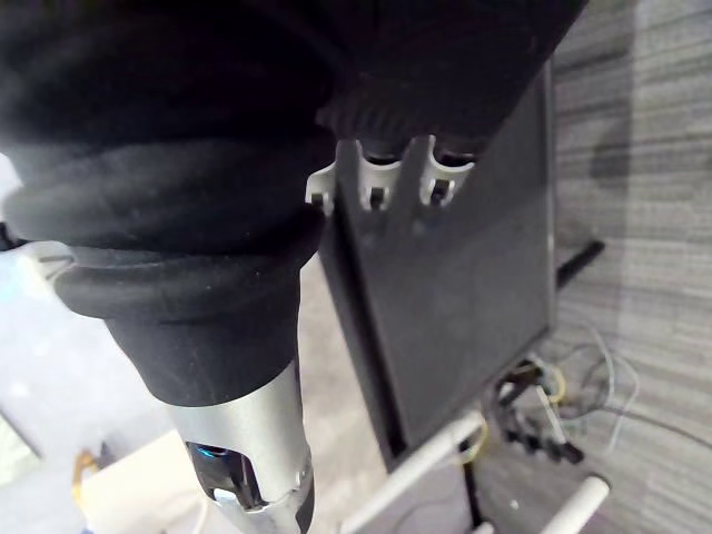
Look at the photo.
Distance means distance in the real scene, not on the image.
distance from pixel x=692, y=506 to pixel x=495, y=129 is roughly 114.9 cm
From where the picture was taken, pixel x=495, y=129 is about 8.7 cm away.
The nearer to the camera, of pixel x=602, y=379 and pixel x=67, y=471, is pixel x=67, y=471.
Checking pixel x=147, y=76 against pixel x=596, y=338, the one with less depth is pixel x=147, y=76.
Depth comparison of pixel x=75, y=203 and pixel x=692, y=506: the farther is pixel x=692, y=506.
